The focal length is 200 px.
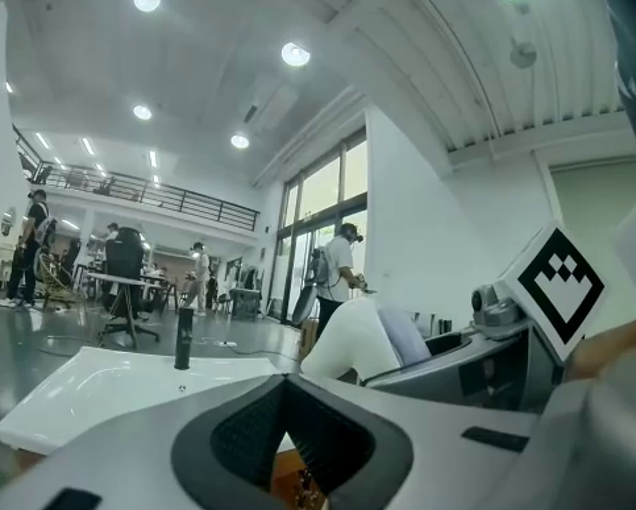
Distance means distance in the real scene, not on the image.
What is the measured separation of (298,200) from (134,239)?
4.380m

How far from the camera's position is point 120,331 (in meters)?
1.233

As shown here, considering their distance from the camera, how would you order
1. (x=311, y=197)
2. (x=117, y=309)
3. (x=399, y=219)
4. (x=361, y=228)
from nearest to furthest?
(x=117, y=309), (x=399, y=219), (x=361, y=228), (x=311, y=197)

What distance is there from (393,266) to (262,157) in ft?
17.517

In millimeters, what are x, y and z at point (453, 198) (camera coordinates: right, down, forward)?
(1546, -662, 2101)

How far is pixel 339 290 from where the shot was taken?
1896 mm

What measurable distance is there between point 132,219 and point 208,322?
3.978 metres

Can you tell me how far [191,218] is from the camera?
16.439 ft

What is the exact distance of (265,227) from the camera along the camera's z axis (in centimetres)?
592.1

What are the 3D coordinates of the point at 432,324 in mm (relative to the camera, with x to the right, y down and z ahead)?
(1103, 625, 1727)

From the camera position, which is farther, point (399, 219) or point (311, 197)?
point (311, 197)

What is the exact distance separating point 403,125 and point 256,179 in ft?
18.297

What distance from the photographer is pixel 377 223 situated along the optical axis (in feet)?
9.425

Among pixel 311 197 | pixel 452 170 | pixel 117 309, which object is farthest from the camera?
pixel 311 197

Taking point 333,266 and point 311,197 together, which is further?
point 311,197

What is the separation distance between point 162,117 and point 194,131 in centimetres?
102.2

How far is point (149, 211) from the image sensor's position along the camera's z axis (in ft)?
13.978

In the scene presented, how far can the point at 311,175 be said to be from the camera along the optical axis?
521.5 centimetres

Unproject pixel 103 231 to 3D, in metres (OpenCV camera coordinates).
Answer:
(-5.682, -0.872, 3.495)

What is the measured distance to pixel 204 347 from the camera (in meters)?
1.779

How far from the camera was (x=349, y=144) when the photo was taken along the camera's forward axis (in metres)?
4.291

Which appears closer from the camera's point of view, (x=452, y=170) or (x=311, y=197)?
(x=452, y=170)

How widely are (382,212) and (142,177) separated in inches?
264.66
